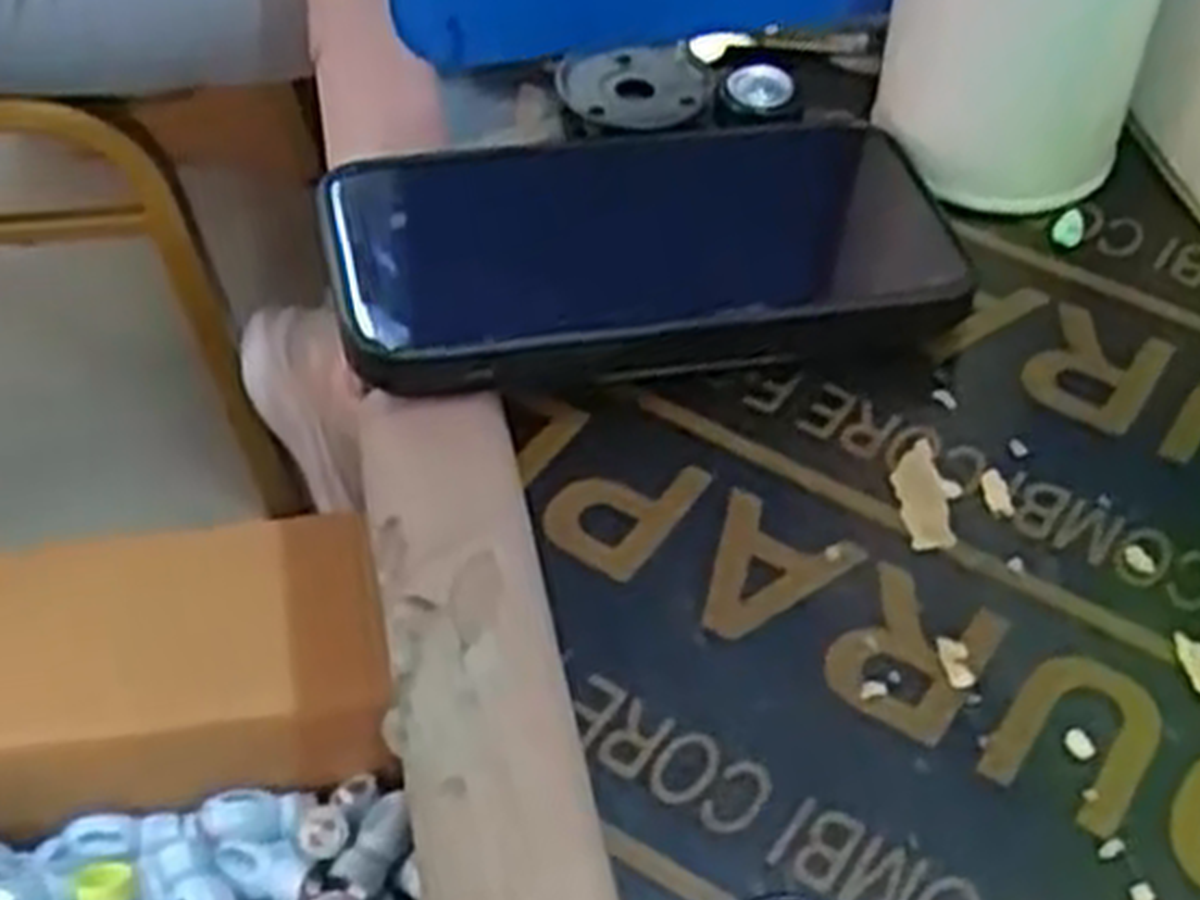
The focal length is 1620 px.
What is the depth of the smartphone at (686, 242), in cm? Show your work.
Opposite edges: (333, 287), (953, 229)
Real span parallel to the image plane ≈ 15.0 cm
Apparent span = √((953 - 333)² + (287 - 229)²) = 623 px
Distance from the camera = focal length × real span / apparent span = 1620 × 15.0 / 623 = 39.0 cm
